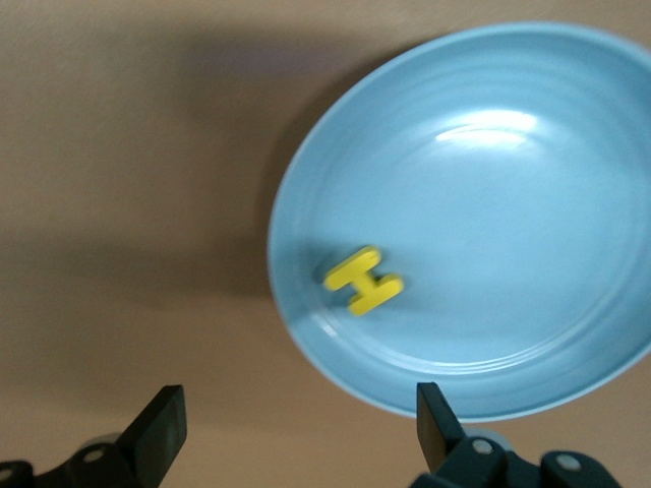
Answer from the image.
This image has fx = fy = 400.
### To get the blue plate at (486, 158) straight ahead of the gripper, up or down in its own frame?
up

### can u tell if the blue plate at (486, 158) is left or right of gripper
right

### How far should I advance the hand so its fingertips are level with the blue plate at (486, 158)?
about 2.6 centimetres

